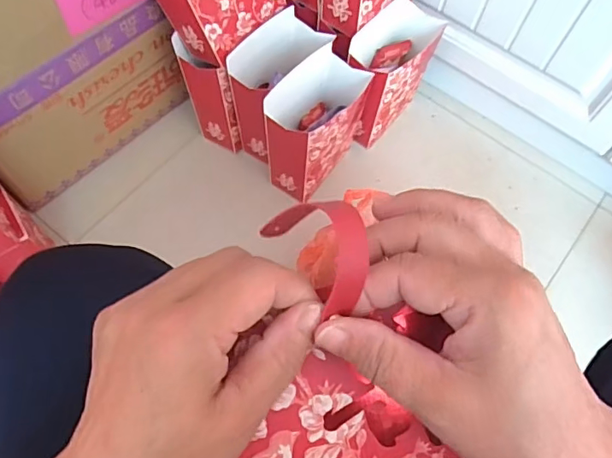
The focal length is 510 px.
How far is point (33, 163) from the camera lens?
725mm

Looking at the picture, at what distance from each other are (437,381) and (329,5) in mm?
629

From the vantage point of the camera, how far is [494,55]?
30.85 inches

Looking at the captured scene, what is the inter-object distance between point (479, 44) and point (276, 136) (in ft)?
1.159

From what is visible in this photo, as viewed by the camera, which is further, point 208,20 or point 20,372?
point 208,20

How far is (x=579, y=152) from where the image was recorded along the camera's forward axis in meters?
0.813

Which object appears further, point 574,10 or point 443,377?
point 574,10

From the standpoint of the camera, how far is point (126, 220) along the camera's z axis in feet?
2.574

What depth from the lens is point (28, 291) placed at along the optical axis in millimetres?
311

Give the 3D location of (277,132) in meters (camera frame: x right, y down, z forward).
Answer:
(-0.039, -0.131, 0.694)

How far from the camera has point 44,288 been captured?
12.48 inches

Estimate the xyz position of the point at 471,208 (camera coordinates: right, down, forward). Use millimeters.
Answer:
(74, -9, 230)

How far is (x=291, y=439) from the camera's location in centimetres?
22.9

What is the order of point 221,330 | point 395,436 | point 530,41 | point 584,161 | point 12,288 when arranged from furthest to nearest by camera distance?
point 584,161 > point 530,41 > point 12,288 > point 395,436 > point 221,330

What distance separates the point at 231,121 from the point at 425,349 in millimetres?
641

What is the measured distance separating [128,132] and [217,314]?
2.370ft

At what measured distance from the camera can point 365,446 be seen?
0.232 meters

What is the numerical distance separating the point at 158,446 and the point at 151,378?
24mm

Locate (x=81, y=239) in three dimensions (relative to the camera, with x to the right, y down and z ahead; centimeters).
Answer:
(-34.2, 1.6, 78.1)

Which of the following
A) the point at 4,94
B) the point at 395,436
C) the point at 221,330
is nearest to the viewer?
the point at 221,330

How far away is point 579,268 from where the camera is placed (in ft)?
2.734

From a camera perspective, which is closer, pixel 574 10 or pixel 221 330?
pixel 221 330

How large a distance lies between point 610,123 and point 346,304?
27.55 inches
